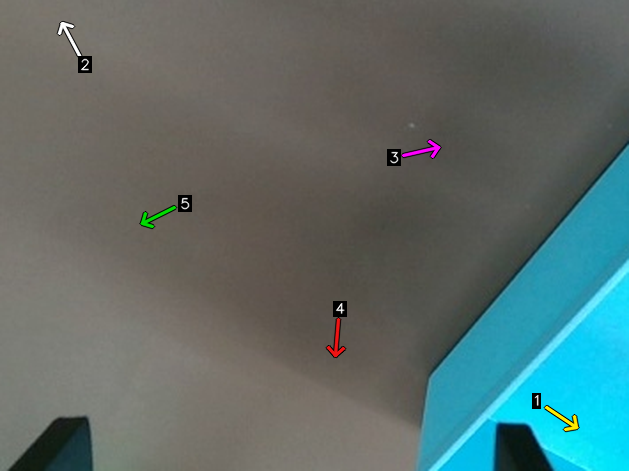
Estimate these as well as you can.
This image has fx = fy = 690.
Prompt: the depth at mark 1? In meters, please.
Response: 0.493 meters, roughly.

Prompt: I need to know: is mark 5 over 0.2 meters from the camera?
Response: yes

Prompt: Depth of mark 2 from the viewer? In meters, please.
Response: The depth is 0.408 meters.

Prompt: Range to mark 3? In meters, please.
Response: Looks like 0.411 meters.

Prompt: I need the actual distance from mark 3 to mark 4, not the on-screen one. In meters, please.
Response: 0.175 meters or so.

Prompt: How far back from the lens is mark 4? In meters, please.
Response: I'd estimate 0.500 meters.

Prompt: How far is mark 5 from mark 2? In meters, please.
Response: It comes to 0.138 meters.

